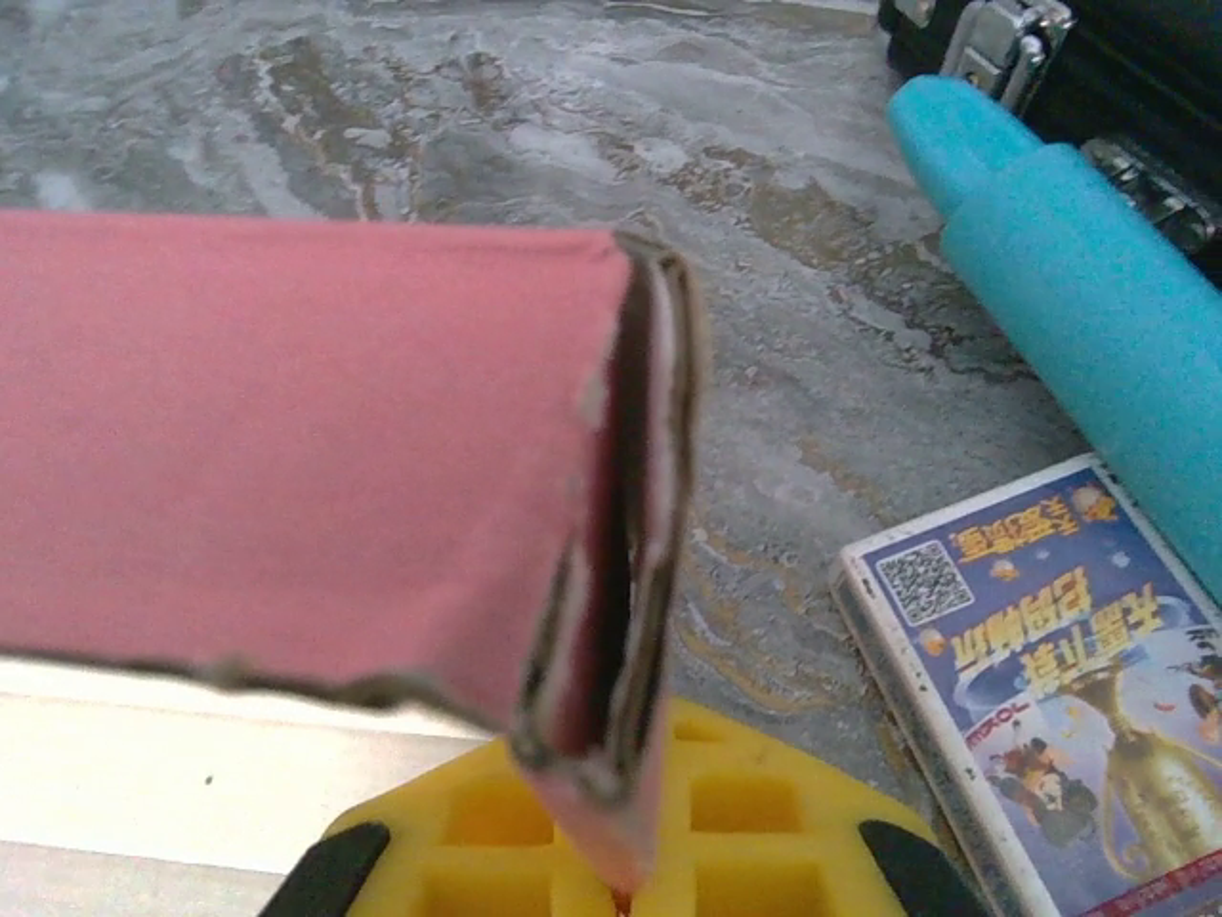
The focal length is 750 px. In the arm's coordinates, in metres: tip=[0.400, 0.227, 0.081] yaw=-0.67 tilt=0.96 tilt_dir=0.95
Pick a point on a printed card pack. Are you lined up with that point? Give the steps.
Printed card pack: at (1041, 660)
Spot straight below the gripper: (644, 792)
Gap right in the image ~ 0.074 m
Gap up in the image ~ 0.019 m
Image right, in the arm's axes = (cos(yaw), sin(yaw)) = (cos(-0.67), sin(-0.67)) = (0.784, -0.621)
Image up, in the arm's axes = (-sin(yaw), cos(yaw)) = (0.621, 0.784)
Move = gap right * image right + gap up * image up = 0.074 * (0.784, -0.621) + 0.019 * (0.621, 0.784) = (0.070, -0.031) m
New position = tip + move = (0.400, 0.227) + (0.070, -0.031) = (0.470, 0.196) m
Distance to move = sqrt(0.070**2 + (-0.031)**2) = 0.077 m
Lined up (within 0.02 m)? 0.077 >= 0.02, so no
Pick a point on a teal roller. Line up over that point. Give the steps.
Teal roller: at (1070, 251)
Spot straight below the gripper: (644, 792)
Gap right in the image ~ 0.089 m
Gap up in the image ~ 0.091 m
Image right, in the arm's axes = (cos(yaw), sin(yaw)) = (cos(-0.67), sin(-0.67)) = (0.784, -0.621)
Image up, in the arm's axes = (-sin(yaw), cos(yaw)) = (0.621, 0.784)
Move = gap right * image right + gap up * image up = 0.089 * (0.784, -0.621) + 0.091 * (0.621, 0.784) = (0.126, 0.016) m
New position = tip + move = (0.400, 0.227) + (0.126, 0.016) = (0.526, 0.243) m
Distance to move = sqrt(0.126**2 + 0.016**2) = 0.127 m
Lined up before moving (within 0.02 m)? 0.127 >= 0.02, so no
